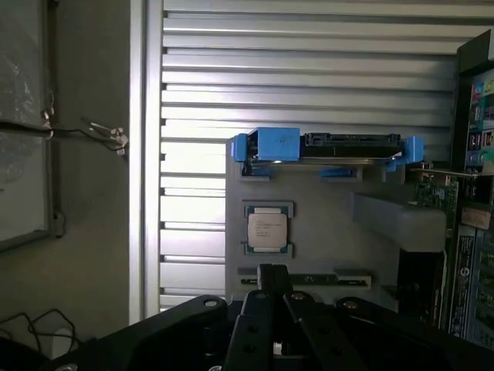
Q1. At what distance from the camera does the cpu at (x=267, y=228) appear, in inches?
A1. about 13.1 inches

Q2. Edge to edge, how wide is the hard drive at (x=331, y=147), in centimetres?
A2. about 1.4 centimetres

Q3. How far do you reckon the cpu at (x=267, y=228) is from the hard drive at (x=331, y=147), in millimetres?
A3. about 160 millimetres

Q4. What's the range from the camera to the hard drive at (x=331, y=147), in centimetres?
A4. about 19.2 centimetres

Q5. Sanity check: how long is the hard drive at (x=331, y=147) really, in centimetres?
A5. about 6.3 centimetres

